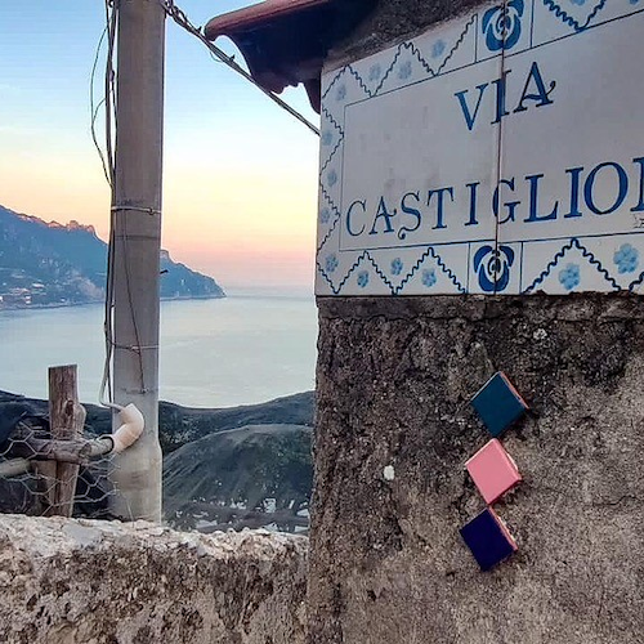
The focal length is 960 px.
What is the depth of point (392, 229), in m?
1.46
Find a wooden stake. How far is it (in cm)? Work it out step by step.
Position in the image: (65, 432)
Edge pixels: (63, 515), (65, 366)
Apparent size = sqrt((65 - 63)^2 + (515 - 366)^2) = 149 px
Physical size: about 42.7 cm
Distance from the camera = focal length * physical size / apparent size = 960 * 42.7 / 149 = 275.1 cm
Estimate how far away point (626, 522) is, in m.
1.27
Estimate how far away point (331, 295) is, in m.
1.54
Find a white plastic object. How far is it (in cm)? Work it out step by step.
Position in the image: (128, 428)
Edge pixels: (117, 452), (135, 406)
Apparent size = sqrt((135 - 117)^2 + (452 - 406)^2) = 49 px
Physical size: about 14.5 cm
Distance from the camera = focal length * physical size / apparent size = 960 * 14.5 / 49 = 284.1 cm
